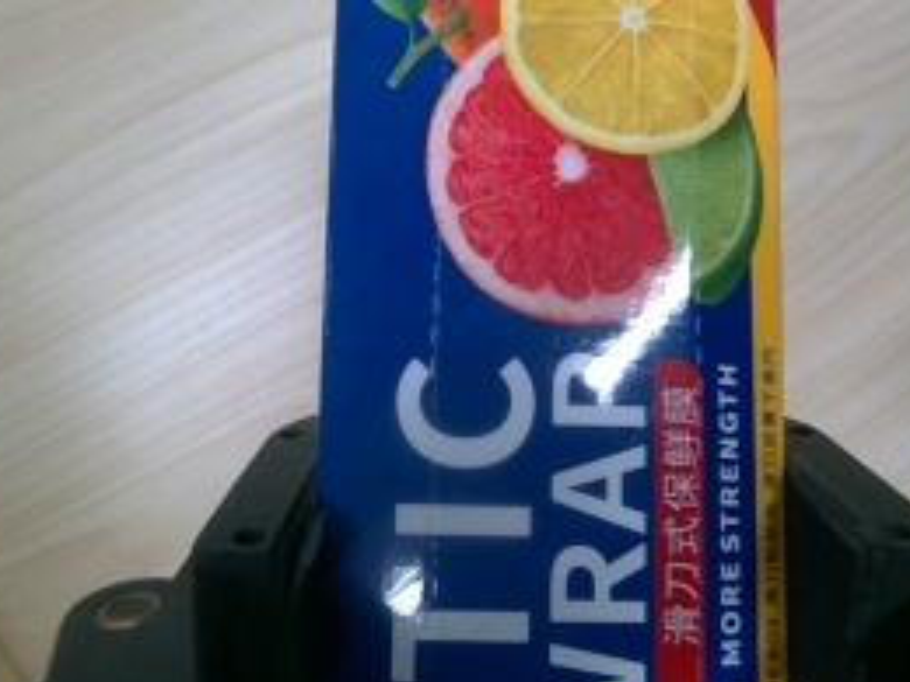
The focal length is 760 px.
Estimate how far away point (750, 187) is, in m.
0.09
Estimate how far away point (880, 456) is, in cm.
31.5
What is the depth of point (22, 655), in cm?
25.1
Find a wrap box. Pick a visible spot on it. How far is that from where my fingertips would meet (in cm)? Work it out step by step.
Where the fingertips would meet: at (530, 470), depth: about 11.4 cm
Wrap box: at (547, 435), depth: about 8.3 cm
Ahead = object depth - fingertip depth = 8.3 - 11.4 = -3.1 cm
Right of the fingertips: about -0.1 cm
Down from the fingertips: about -0.6 cm
Distance = sqrt(ahead^2 + right^2 + down^2) = sqrt((-3.1)^2 + (-0.1)^2 + (-0.6)^2) = 3.2 cm
